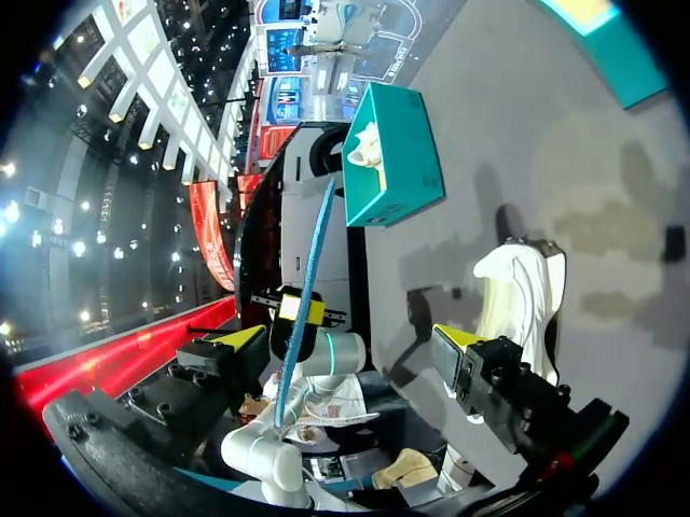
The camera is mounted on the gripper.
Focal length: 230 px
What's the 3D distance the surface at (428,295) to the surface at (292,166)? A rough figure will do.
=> 2614 millimeters
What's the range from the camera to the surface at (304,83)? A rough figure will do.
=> 5543 millimeters
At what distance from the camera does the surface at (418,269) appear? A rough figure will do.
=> 588 millimeters
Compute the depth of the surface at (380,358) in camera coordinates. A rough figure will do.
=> 898 millimeters
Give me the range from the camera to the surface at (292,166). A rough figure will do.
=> 2701 millimeters
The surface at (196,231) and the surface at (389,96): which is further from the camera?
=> the surface at (196,231)
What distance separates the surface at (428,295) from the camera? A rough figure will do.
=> 542 millimeters
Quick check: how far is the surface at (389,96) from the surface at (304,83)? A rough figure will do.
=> 7052 millimeters
